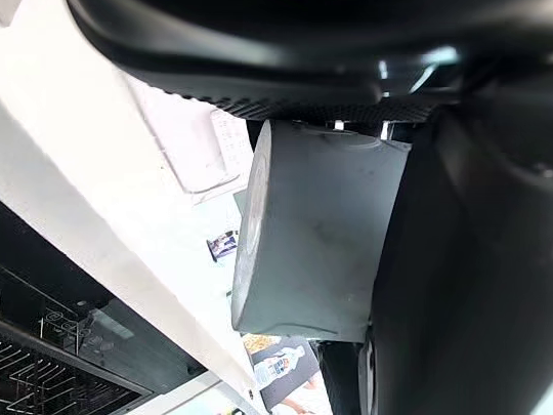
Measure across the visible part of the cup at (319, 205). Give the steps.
Physical size ~ 5.8 cm
Opposite edges: (292, 335), (336, 129)
Size in pixels = sqrt((336 - 292)**2 + (335 - 129)**2) = 211 px
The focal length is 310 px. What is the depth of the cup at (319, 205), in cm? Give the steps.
Depth = focal length * physical size / size in pixels = 310 * 5.8 / 211 = 8.5 cm
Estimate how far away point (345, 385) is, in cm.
8.7
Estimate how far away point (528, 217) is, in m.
0.04
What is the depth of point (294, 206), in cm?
7.8
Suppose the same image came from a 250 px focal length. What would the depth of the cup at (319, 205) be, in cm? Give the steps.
Depth = focal length * physical size / size in pixels = 250 * 5.8 / 211 = 6.9 cm
